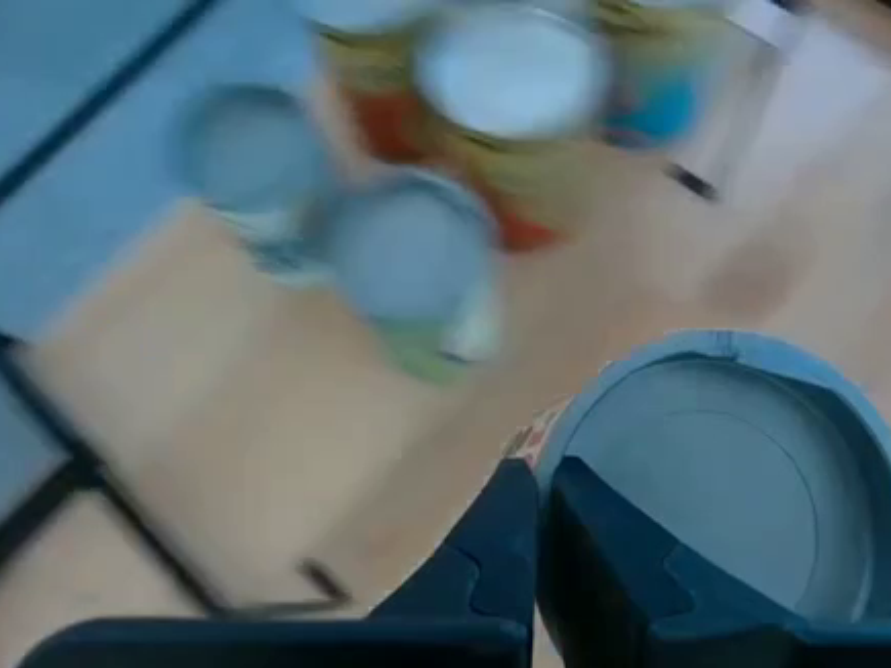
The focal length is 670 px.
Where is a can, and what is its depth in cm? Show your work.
Pixel: (511, 60)
Endpoints: (433, 127), (595, 127)
Apparent size = 595 - 433 = 162 px
True size: about 6.7 cm
Depth = focal length * true size / apparent size = 670 * 6.7 / 162 = 27.7 cm
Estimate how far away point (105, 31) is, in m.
1.650
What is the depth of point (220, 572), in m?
0.308
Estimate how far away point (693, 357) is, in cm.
11.2
